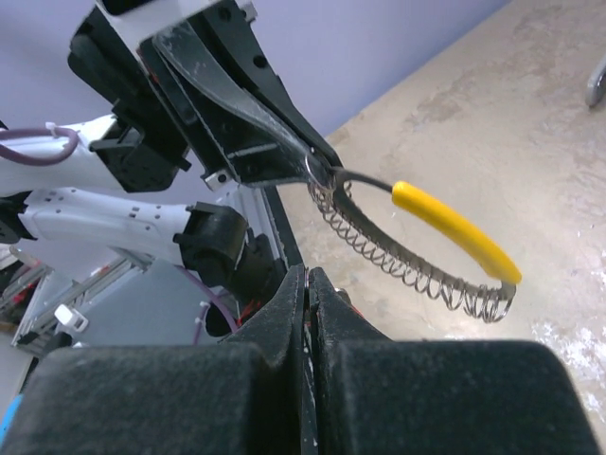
estimated depth of the spot at (481, 81) (centimetres) ... 56.0
estimated depth of the spot at (229, 118) (centimetres) ... 22.5
estimated depth of the spot at (573, 218) (centimetres) ... 35.8
estimated depth of the spot at (204, 79) (centimetres) ... 20.1
estimated depth of the spot at (431, 375) (centimetres) ... 3.2
estimated depth of the spot at (425, 318) (centimetres) ... 38.1
range to the spot at (205, 309) (centimetres) ... 57.9
